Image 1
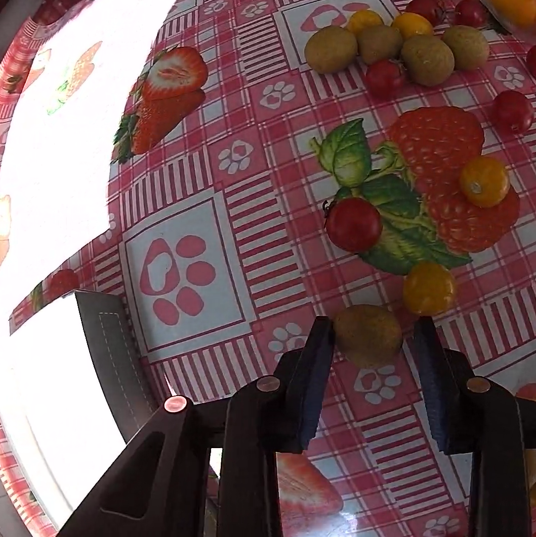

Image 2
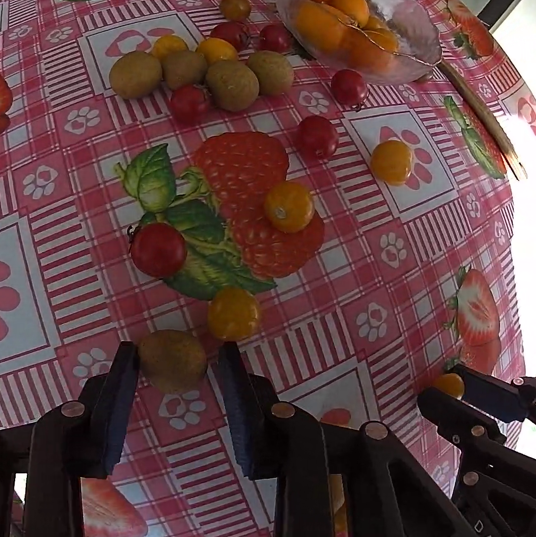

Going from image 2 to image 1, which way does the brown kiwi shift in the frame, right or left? right
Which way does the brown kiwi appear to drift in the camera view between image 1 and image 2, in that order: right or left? left
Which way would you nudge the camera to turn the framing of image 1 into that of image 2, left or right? right
